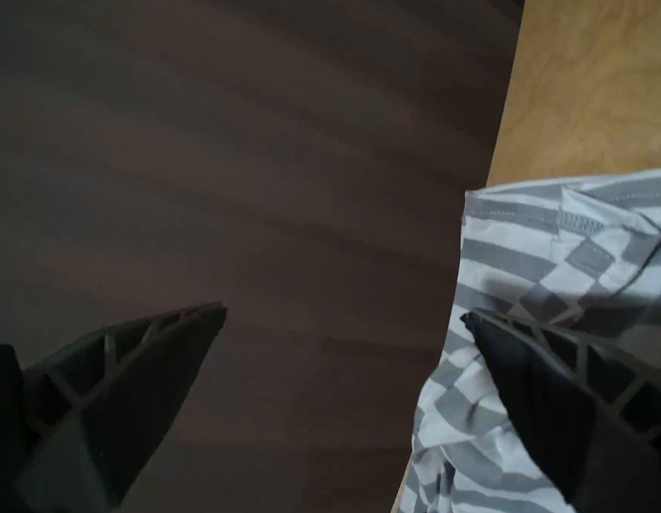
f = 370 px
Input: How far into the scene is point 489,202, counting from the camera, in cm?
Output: Point 489,202 sits about 22.1 cm away.
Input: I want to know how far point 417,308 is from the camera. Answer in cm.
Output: The depth is 93.2 cm.
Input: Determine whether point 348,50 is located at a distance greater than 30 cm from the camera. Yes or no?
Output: Yes
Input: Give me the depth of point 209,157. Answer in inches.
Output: Looks like 24.8 in.
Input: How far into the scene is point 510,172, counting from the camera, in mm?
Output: Roughly 225 mm.
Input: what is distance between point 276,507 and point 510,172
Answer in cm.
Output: It comes to 92.4 cm.
